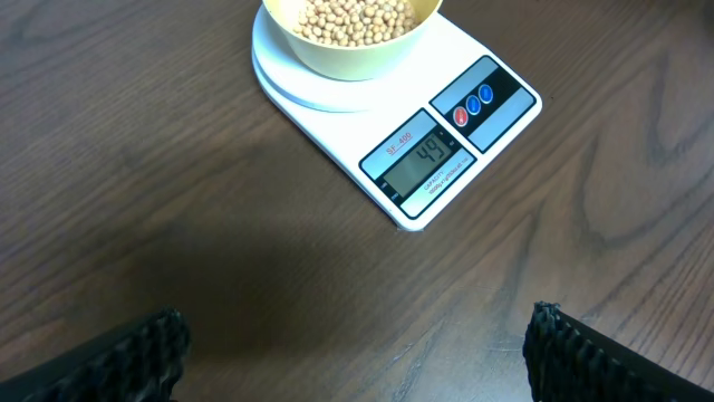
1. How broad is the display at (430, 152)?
1.9 cm
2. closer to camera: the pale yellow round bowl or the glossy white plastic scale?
The pale yellow round bowl
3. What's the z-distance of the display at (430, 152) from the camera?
25.5 cm
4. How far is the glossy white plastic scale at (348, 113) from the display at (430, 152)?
6.4 cm
